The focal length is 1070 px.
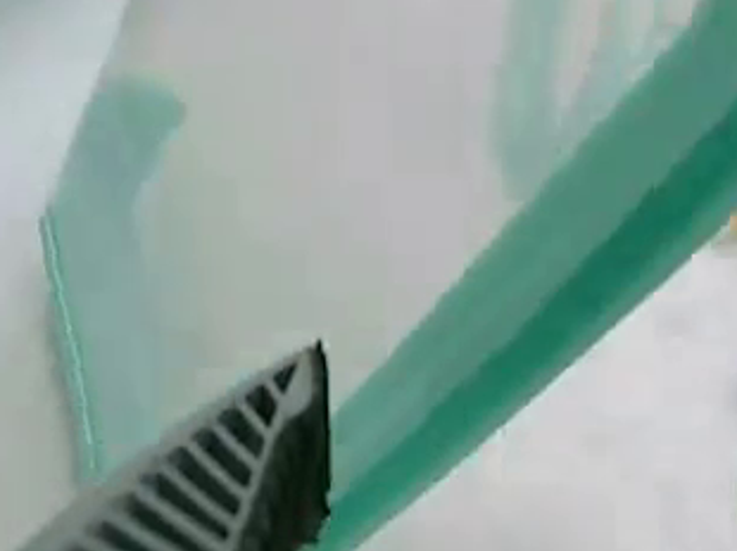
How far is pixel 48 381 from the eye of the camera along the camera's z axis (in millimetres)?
295

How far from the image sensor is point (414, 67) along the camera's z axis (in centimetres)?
29.5

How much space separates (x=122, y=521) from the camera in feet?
0.328

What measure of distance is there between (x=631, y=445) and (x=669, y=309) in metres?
0.035

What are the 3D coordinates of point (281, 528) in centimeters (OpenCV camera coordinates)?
(-0.9, 2.5, 11.1)

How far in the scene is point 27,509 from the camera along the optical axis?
10.89 inches

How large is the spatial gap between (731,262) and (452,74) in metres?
0.088

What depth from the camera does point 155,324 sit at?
0.286m

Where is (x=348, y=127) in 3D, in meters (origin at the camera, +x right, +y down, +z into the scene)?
(-0.006, -0.041, 0.296)

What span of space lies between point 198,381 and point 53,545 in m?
0.176

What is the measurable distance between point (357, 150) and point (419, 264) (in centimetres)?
3.8

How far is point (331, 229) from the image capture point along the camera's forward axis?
0.953 feet

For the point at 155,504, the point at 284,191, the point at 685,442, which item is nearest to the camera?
the point at 155,504

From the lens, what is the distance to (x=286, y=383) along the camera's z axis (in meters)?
0.124

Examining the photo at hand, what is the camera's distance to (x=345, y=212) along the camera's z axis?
0.291 metres

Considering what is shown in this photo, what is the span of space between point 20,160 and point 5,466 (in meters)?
0.103

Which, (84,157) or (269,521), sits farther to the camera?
(84,157)

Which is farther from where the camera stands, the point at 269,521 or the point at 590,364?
the point at 590,364

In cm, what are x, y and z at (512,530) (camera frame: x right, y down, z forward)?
(3.2, 5.6, 24.3)

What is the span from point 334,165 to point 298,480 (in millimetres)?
185

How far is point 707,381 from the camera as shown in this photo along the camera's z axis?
250 mm

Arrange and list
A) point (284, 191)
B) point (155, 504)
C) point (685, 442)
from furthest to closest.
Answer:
point (284, 191), point (685, 442), point (155, 504)
